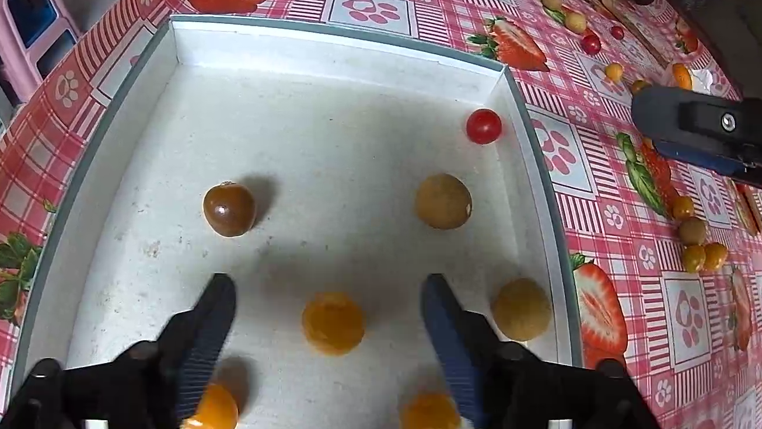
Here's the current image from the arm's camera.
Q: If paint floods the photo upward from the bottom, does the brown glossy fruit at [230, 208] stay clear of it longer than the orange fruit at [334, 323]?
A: yes
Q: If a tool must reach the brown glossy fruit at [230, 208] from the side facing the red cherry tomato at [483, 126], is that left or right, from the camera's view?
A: right
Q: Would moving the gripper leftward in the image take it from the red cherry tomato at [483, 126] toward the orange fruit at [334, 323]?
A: yes
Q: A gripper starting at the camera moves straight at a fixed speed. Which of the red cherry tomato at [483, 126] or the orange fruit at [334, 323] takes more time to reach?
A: the red cherry tomato
